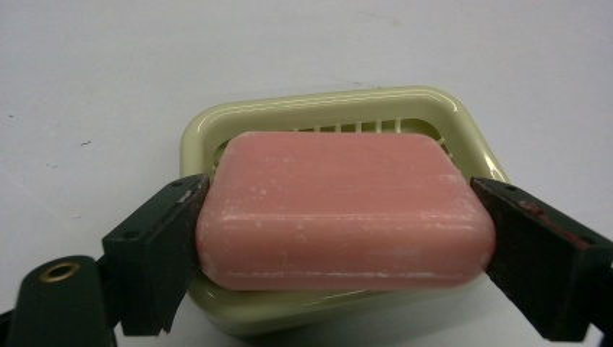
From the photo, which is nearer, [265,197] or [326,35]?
[265,197]

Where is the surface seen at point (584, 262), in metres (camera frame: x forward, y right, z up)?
(0.060, 0.054, -0.017)

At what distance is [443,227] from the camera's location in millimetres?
69

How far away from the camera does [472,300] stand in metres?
0.13

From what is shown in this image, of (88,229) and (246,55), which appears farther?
(246,55)

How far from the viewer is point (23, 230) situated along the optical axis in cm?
12.9

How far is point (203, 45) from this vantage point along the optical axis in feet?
0.64

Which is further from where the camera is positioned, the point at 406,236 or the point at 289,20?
the point at 289,20

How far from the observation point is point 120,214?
0.442ft

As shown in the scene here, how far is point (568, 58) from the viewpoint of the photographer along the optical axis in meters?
0.22

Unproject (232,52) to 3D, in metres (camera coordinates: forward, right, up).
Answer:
(0.193, -0.045, 0.074)

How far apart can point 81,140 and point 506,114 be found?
0.23 meters

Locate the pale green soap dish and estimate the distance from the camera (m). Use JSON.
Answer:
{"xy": [447, 114], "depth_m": 0.138}

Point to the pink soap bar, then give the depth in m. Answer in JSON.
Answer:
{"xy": [346, 210], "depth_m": 0.070}

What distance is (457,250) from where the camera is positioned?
69mm

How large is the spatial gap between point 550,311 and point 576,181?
0.13m

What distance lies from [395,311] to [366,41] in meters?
0.17

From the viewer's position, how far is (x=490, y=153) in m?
0.12

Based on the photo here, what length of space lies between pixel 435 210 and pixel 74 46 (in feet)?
0.72
